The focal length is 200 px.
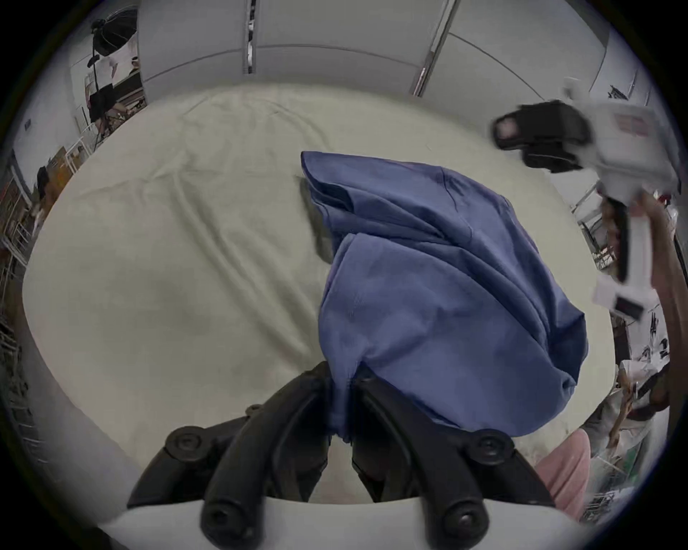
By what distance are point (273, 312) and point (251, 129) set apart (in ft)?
1.022

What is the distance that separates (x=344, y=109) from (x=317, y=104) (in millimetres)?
60

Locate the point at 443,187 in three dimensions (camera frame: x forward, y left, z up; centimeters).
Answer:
(24.9, -14.1, 12.6)

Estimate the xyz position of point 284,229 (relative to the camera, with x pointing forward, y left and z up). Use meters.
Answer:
(0.188, 0.058, 0.045)

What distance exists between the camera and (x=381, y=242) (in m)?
0.164

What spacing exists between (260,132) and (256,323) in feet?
0.984

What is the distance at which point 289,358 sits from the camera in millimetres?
143

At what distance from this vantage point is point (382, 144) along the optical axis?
29.0 cm

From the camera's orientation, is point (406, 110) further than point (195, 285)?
Yes

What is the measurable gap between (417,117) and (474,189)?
1.087 feet

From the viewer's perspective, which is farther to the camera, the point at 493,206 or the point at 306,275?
the point at 493,206

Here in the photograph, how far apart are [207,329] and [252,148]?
0.820ft

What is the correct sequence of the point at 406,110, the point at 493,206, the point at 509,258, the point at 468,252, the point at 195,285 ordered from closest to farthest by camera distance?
the point at 195,285
the point at 468,252
the point at 509,258
the point at 493,206
the point at 406,110

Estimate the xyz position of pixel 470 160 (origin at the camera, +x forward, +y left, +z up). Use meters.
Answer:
(0.345, -0.278, 0.253)

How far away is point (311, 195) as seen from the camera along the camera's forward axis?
0.198 meters

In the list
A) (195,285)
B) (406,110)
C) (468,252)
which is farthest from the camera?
(406,110)

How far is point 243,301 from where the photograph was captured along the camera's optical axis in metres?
0.154

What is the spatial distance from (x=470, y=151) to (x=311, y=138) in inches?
15.37

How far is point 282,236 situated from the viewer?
185 mm

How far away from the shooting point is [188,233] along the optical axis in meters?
0.169

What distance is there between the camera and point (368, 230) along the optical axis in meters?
0.180

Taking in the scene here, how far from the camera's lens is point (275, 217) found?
0.630 ft

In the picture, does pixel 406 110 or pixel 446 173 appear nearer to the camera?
pixel 446 173
